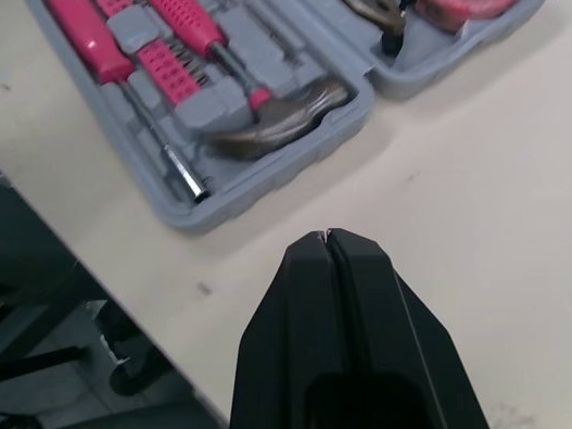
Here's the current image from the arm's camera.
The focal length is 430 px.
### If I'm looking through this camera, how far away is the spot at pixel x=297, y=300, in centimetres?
7

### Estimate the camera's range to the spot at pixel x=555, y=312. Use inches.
7

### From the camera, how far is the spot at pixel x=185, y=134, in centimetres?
21

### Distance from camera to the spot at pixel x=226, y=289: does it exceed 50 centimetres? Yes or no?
no

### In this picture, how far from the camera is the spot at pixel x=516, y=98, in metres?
0.22

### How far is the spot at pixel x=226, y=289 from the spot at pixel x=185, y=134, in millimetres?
81

